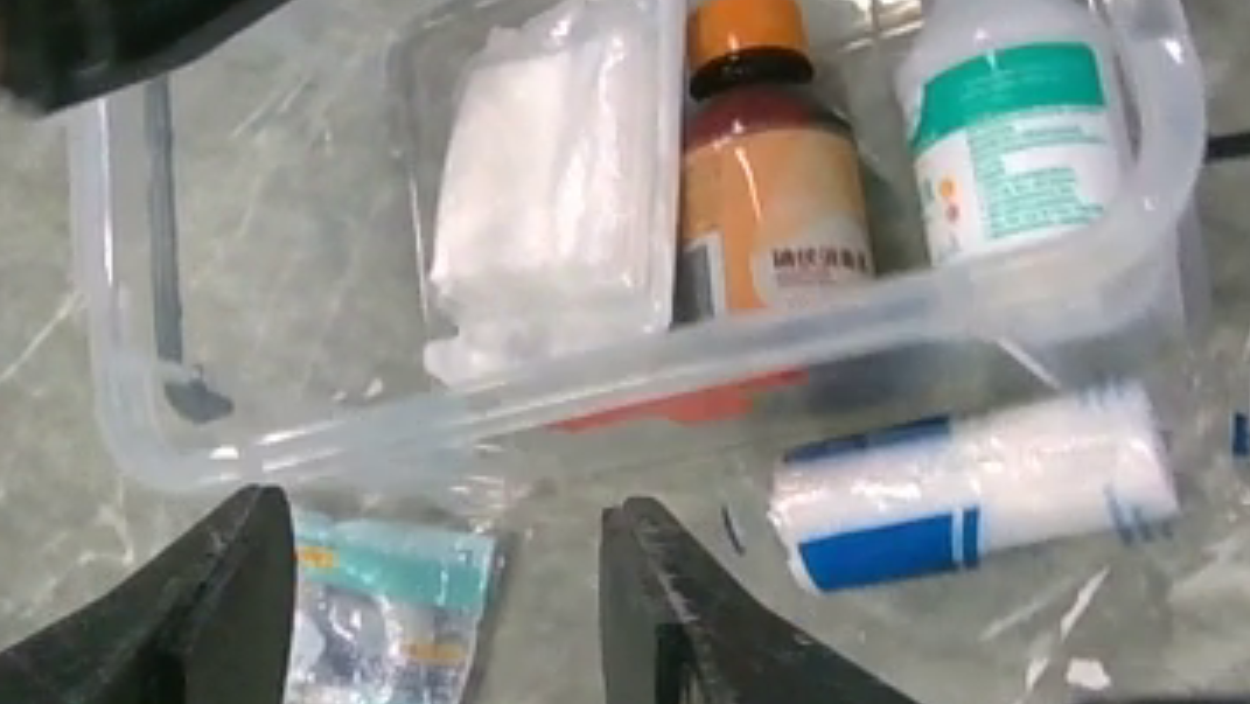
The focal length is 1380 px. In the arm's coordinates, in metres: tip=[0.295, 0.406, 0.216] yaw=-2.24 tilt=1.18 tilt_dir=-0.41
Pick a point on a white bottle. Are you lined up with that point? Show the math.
White bottle: pixel (1006, 103)
Where the gripper would land if lowered vertically: (932, 597)
Gap right in the picture ≈ 0.033 m
Gap up in the picture ≈ 0.097 m
Picture right, in the arm's axes = (cos(yaw), sin(yaw)) = (cos(-2.24), sin(-2.24)) = (-0.620, -0.784)
Picture up, in the arm's axes = (-sin(yaw), cos(yaw)) = (0.784, -0.620)
Move = gap right × picture right + gap up × picture up = 0.033 × (-0.620, -0.784) + 0.097 × (0.784, -0.620) = (0.056, -0.086) m
Target = tip + move = (0.295, 0.406) + (0.056, -0.086) = (0.351, 0.320) m
Distance to move = √(0.056² + (-0.086)²) = 0.103 m
Lined up (within 0.02 m)? 0.103 ≥ 0.02, so no
